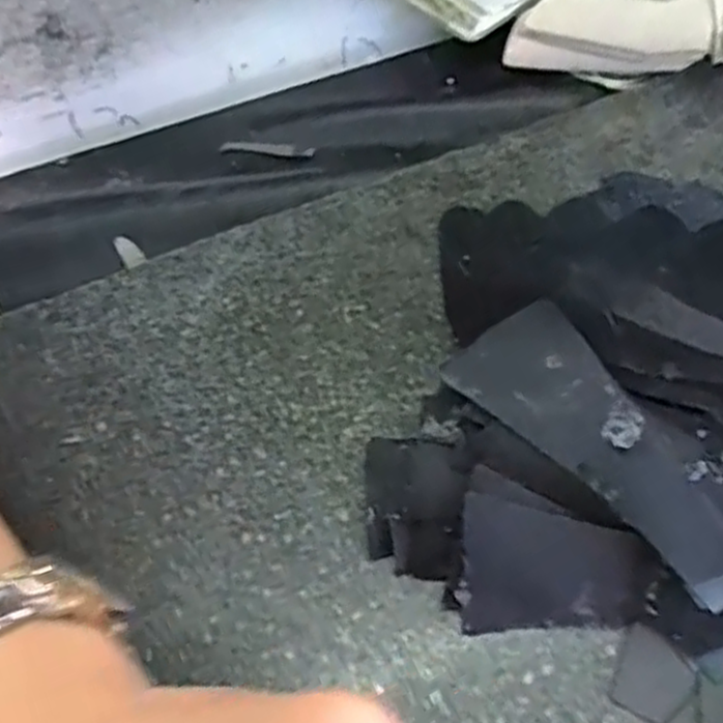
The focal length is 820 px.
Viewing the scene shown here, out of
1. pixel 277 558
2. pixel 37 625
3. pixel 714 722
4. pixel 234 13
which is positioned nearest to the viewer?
pixel 37 625

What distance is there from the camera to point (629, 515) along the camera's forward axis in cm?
23.1

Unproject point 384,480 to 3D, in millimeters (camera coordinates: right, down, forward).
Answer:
(8, 40, 277)

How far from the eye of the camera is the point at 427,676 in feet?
0.82

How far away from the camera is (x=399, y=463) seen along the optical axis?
27.8cm

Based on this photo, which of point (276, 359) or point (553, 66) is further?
point (553, 66)

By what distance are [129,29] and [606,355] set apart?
29.2 centimetres

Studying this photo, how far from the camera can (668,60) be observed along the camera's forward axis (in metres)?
0.37

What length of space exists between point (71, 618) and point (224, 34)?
11.78 inches

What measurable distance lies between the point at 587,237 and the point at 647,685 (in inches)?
5.43

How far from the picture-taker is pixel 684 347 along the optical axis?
243 millimetres

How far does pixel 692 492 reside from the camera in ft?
0.76

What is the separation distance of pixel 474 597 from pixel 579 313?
95 millimetres

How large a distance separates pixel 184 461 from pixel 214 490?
0.053 ft

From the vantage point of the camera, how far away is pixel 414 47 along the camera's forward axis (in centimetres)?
42.1

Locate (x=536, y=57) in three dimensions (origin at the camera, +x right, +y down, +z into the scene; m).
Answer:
(0.083, -0.144, 0.387)

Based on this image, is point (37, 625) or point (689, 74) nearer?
point (37, 625)

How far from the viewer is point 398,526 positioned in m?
0.26

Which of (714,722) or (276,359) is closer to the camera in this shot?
(714,722)

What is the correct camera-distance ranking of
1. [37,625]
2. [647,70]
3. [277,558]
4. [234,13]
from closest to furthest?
1. [37,625]
2. [277,558]
3. [647,70]
4. [234,13]

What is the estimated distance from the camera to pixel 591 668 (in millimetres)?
246

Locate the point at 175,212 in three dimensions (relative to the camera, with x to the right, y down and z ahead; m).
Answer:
(-0.081, -0.065, 0.372)
